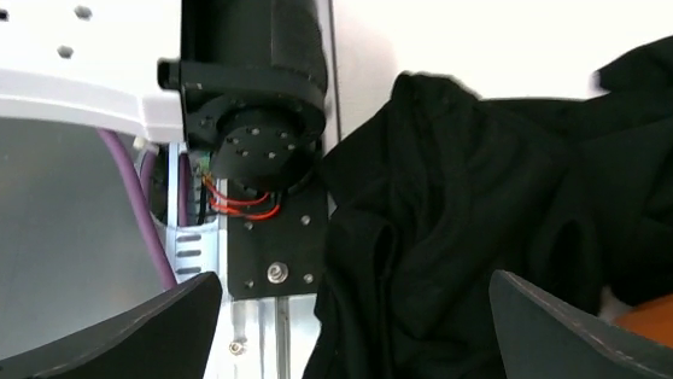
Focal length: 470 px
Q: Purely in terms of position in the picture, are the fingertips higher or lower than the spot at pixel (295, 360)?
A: higher
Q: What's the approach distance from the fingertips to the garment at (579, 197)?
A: 10.0 centimetres
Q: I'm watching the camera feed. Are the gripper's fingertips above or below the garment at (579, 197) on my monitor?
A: below
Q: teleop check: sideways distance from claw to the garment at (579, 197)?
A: right: 12.6 centimetres
